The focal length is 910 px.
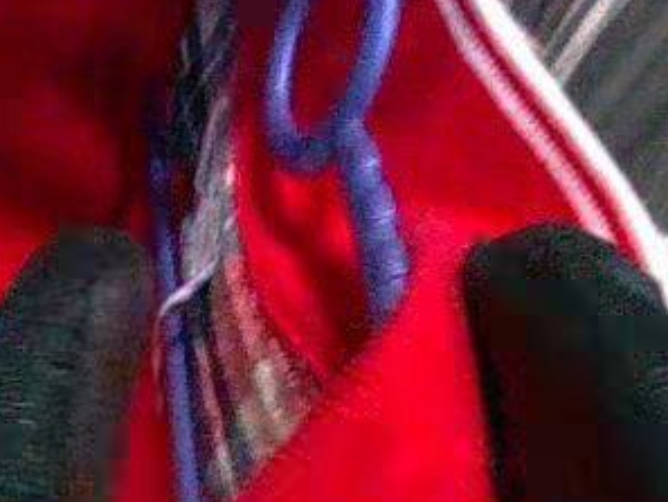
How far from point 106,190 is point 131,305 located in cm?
12.7

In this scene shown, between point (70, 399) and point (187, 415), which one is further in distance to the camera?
point (187, 415)

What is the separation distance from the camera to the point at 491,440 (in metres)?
0.087

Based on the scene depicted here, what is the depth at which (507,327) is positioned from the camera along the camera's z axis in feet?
0.289

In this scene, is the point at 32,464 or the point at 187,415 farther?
the point at 187,415

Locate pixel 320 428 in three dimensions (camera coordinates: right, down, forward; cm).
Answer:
(-0.1, 1.5, 7.8)

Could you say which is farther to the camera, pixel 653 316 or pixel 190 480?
pixel 190 480

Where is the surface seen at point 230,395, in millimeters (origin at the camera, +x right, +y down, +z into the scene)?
(-15, 20, 129)

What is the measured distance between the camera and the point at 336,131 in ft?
0.358

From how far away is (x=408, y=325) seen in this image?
0.090 metres

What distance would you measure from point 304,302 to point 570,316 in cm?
5.1

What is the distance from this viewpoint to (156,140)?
20.1 cm

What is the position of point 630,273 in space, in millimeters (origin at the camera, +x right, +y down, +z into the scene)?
(27, 2, 86)

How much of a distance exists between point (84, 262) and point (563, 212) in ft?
0.202

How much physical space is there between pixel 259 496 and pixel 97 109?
147 mm

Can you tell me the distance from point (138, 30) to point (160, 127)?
2.2 centimetres

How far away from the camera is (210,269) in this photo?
0.143 meters

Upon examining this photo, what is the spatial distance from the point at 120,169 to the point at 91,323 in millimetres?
135

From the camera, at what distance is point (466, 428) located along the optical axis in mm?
86

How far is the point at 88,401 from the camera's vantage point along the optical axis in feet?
0.229

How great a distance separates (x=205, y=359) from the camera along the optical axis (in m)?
0.135
